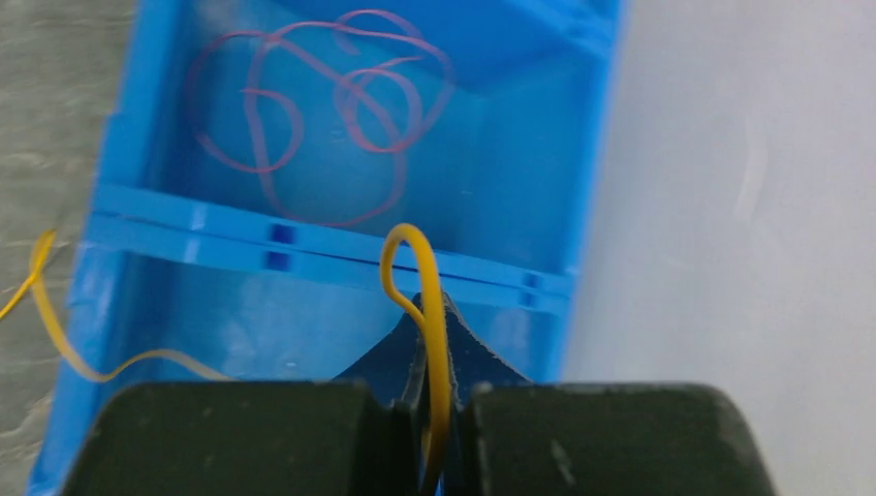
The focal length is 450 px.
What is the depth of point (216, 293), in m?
0.260
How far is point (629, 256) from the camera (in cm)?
31.7
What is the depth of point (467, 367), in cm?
8.5
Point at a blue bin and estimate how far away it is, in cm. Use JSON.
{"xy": [503, 157], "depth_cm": 32.2}
